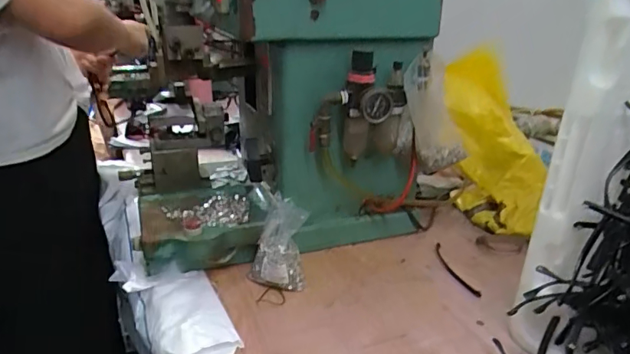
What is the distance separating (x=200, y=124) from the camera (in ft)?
2.591

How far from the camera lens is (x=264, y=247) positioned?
2.126 ft

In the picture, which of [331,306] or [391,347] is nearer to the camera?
[391,347]

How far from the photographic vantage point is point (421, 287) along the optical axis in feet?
2.123

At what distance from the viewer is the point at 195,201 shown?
736 mm

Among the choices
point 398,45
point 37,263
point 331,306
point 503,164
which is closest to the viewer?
point 331,306

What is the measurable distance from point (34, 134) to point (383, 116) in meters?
0.623

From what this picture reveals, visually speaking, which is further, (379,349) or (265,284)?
(265,284)

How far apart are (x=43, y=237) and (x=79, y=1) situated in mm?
470

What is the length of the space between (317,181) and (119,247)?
383mm

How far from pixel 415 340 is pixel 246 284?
9.24 inches

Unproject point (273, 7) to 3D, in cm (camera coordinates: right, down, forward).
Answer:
(-5.6, -22.8, 65.1)

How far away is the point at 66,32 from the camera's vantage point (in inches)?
29.77

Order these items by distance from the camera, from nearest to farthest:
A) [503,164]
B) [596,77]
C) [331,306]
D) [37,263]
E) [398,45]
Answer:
1. [596,77]
2. [331,306]
3. [398,45]
4. [503,164]
5. [37,263]

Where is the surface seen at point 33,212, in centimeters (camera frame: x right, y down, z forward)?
(-52.6, 6.7, 90.7)

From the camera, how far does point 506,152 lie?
83.2cm

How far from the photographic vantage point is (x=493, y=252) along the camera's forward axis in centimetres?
74.2

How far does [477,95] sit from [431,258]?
416 mm

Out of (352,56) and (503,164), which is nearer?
(352,56)

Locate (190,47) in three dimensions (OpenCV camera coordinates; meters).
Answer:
(-0.176, -0.182, 0.686)

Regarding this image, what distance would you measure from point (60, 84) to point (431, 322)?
2.284 feet

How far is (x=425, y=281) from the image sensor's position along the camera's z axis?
664 millimetres

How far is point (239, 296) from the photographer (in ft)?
2.068
